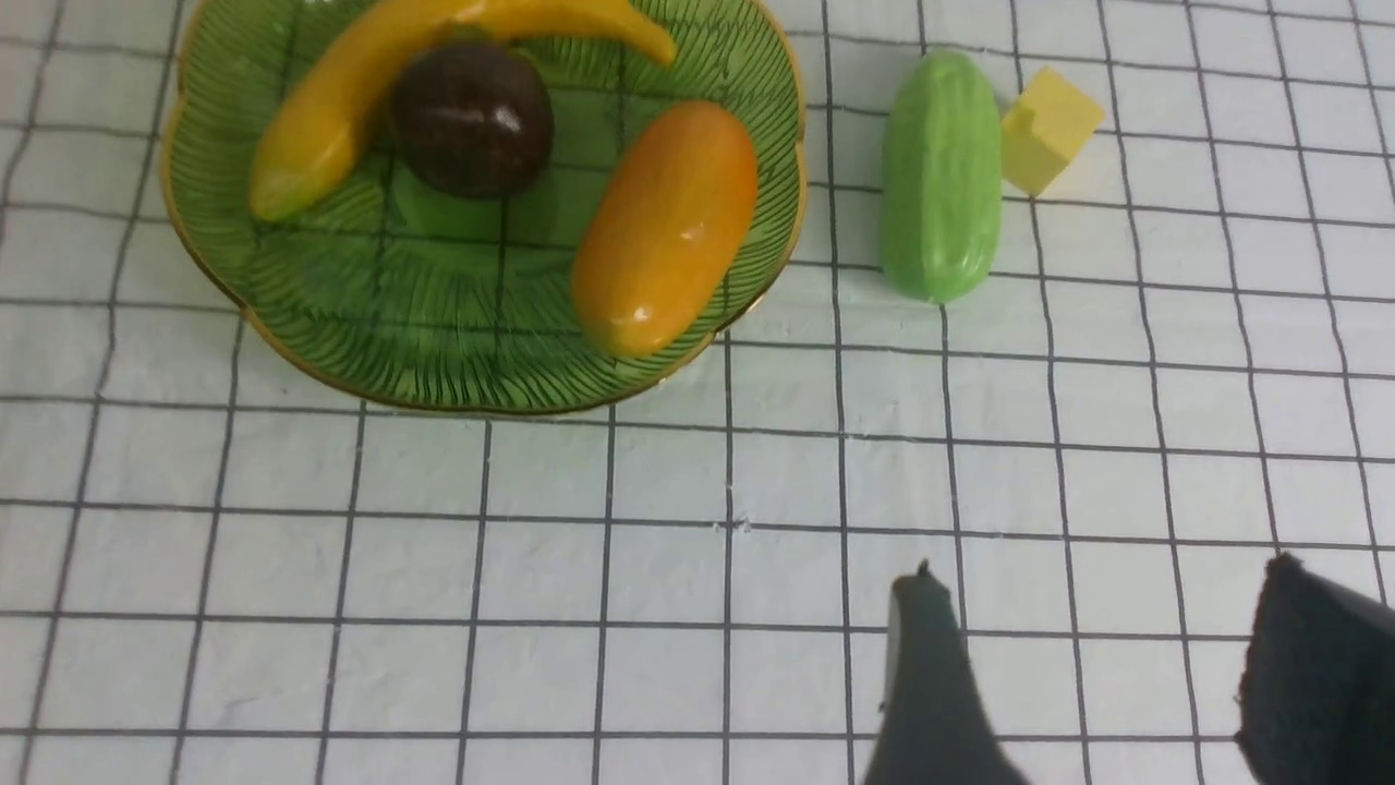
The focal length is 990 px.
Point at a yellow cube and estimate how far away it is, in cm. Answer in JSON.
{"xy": [1045, 129], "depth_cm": 44.1}
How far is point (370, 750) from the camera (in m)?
0.36
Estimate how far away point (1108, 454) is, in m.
0.43
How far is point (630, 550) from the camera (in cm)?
39.2
